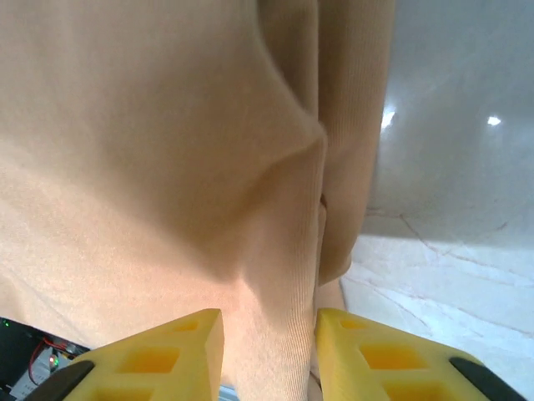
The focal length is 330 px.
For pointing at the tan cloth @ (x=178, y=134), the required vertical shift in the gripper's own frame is up.
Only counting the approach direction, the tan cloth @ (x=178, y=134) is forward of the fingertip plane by 0.030 m.
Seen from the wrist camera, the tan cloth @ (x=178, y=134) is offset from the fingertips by 0.027 m to the left.
